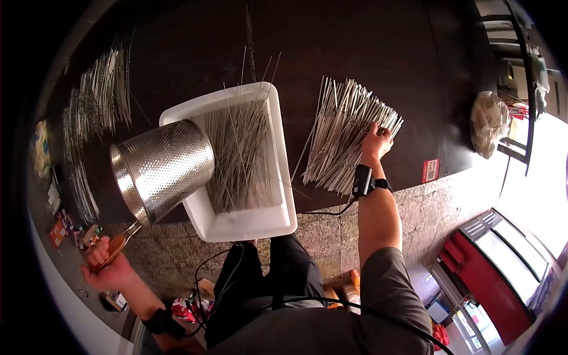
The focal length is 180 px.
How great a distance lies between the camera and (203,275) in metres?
1.303

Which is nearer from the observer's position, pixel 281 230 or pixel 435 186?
pixel 281 230

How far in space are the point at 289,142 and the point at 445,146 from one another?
663mm

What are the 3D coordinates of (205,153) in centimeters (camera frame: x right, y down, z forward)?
(-17.3, -4.5, 28.5)

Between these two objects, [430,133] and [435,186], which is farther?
[435,186]

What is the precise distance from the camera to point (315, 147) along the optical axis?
0.547 metres

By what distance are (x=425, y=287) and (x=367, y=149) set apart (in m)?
3.355

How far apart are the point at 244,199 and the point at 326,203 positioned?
278mm

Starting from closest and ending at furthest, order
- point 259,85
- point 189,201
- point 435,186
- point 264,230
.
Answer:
point 259,85, point 189,201, point 264,230, point 435,186

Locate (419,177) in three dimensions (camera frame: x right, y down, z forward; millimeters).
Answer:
(481, -5, 648)

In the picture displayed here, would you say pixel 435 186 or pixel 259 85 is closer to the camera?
pixel 259 85

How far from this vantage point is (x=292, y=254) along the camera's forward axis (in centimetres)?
60.5

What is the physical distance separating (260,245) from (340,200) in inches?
34.89

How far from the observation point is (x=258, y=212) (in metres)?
0.574

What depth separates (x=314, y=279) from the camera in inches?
20.44

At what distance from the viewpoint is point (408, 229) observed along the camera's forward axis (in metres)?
1.444

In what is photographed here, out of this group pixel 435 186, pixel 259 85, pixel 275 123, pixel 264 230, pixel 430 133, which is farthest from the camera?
pixel 435 186

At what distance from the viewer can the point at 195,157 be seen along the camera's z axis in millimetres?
263

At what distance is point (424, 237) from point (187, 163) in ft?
6.731

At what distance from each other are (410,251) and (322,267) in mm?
986

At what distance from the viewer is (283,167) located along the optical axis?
1.428 ft

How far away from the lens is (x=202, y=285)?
1.298 metres

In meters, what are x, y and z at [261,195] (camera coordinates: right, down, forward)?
(-0.138, 0.055, 0.582)
